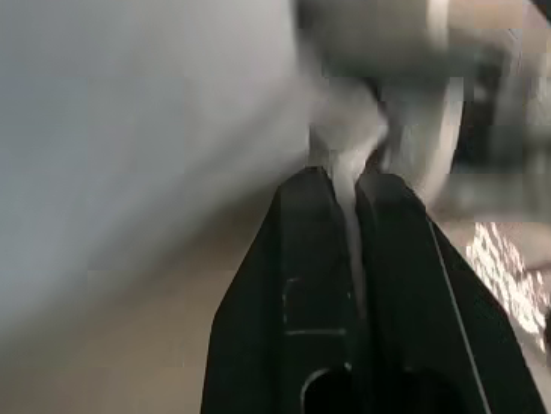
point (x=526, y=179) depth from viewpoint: 7.2 in
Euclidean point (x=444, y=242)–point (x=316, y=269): 0.6 in
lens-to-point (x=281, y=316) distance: 2.5 in
